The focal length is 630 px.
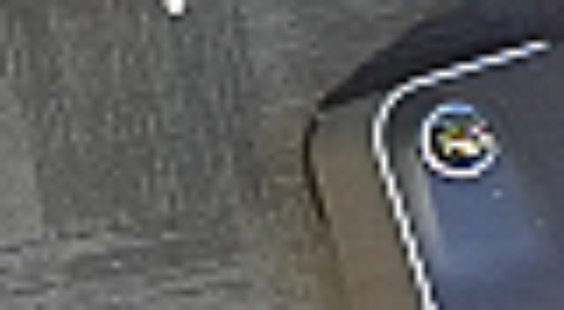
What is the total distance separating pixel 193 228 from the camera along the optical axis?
28.28 inches

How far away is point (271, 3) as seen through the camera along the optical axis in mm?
782

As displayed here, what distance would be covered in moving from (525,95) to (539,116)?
0.019 meters

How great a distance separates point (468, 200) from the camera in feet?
1.584

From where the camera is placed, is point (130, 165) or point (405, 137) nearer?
point (405, 137)

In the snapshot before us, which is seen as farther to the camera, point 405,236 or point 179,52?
point 179,52

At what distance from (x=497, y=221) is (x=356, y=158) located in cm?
11.2

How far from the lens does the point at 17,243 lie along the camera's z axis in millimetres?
682

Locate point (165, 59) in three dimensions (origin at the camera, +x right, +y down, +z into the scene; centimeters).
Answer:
(-13.9, -11.3, 74.9)

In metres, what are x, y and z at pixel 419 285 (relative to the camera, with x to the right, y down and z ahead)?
(0.095, 0.093, 0.464)

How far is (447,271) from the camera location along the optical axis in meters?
0.468

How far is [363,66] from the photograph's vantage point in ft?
2.576

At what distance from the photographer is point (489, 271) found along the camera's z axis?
0.471 m

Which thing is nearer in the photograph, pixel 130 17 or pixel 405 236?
pixel 405 236

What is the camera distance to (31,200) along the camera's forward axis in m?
0.694

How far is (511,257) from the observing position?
0.475 meters

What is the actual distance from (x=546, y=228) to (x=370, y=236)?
0.405ft

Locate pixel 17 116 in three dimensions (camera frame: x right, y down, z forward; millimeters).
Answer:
(-310, -47, 709)

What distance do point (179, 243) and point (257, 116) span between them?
0.174 metres

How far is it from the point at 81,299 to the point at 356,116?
1.215 ft

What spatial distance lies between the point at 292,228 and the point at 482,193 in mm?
288
